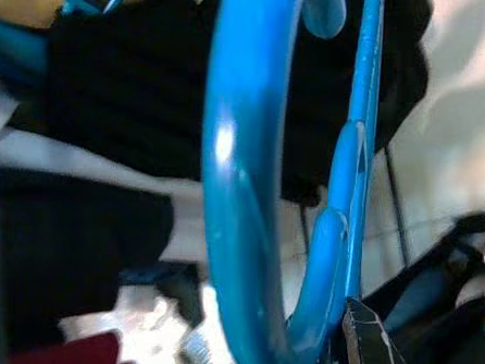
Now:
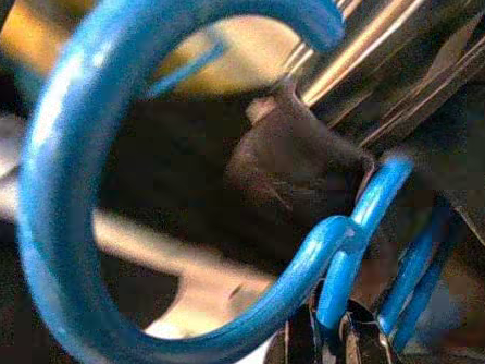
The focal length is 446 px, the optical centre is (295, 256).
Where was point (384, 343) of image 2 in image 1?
on the gripper
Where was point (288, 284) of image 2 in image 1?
moved
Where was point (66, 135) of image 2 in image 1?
moved
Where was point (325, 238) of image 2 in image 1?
moved
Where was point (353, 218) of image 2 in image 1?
moved
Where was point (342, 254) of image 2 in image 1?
moved
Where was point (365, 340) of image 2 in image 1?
on the gripper
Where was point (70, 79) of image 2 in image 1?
moved
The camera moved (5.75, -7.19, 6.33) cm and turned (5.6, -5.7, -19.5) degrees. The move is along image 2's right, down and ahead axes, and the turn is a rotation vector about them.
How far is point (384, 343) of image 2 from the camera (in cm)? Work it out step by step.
In image 1: it moves with the camera, so can't triangulate
Depth by eye ≈ 8.5 cm
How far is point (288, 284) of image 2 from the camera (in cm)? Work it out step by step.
In image 1: it moved, so can't triangulate
Depth by eye ≈ 8.1 cm
